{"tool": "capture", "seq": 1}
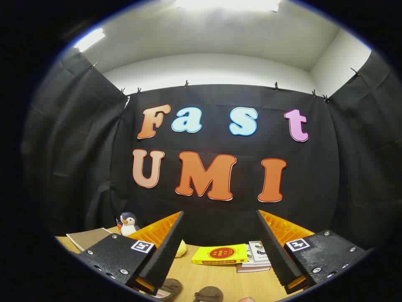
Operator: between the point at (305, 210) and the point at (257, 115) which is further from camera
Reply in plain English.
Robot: The point at (257, 115) is the farther one.
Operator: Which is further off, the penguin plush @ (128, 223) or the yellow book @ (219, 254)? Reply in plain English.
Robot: Farther: the penguin plush
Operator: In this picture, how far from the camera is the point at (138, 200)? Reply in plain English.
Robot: It's roughly 976 millimetres from the lens.
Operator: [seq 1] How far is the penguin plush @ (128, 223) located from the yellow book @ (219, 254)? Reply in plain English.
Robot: I'd say 546 millimetres.
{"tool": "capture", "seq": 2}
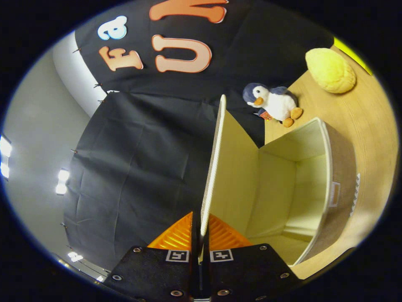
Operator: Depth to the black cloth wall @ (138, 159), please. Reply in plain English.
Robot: Around 944 millimetres.
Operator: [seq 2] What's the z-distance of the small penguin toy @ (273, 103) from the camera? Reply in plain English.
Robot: The camera is 422 millimetres from the small penguin toy @ (273, 103).
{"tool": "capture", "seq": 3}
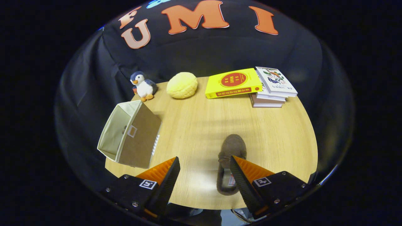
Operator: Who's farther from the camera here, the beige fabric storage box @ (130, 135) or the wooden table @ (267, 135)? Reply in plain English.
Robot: The wooden table is more distant.
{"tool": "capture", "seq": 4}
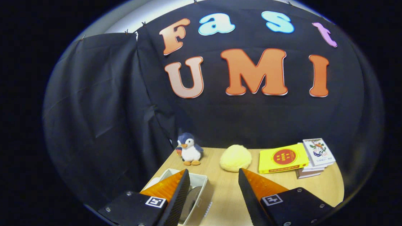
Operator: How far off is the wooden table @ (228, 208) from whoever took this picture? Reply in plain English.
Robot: It's 336 millimetres away.
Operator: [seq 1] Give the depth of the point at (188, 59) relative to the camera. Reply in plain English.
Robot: The camera is 1951 millimetres from the point at (188, 59).
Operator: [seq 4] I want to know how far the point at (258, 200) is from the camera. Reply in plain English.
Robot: That's 59 millimetres.
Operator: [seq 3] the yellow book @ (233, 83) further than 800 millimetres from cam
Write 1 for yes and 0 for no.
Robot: 0
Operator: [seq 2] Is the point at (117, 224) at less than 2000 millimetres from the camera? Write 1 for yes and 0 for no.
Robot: 1
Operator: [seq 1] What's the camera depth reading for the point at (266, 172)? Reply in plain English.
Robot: Maybe 775 millimetres.
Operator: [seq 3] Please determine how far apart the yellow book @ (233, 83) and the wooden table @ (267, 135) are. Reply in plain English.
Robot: 304 millimetres or so.
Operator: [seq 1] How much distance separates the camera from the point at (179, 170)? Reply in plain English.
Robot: 924 millimetres.
